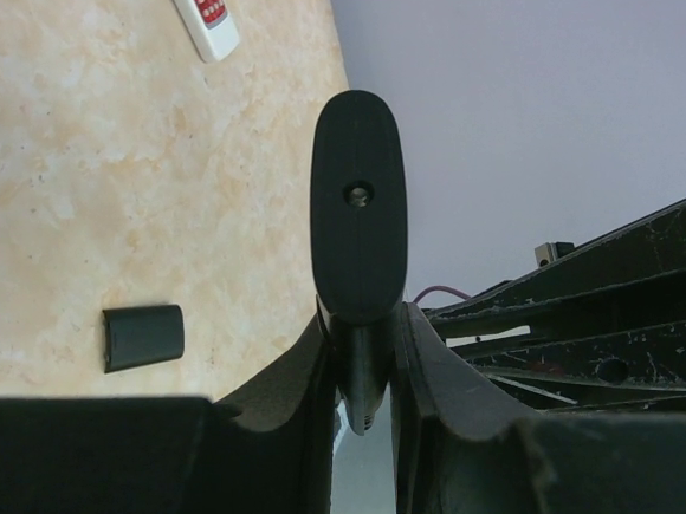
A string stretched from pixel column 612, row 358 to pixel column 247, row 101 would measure 44 cm.
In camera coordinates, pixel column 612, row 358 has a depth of 16 cm.
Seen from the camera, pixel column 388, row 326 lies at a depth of 9 cm.
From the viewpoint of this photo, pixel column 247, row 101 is 51 cm away.
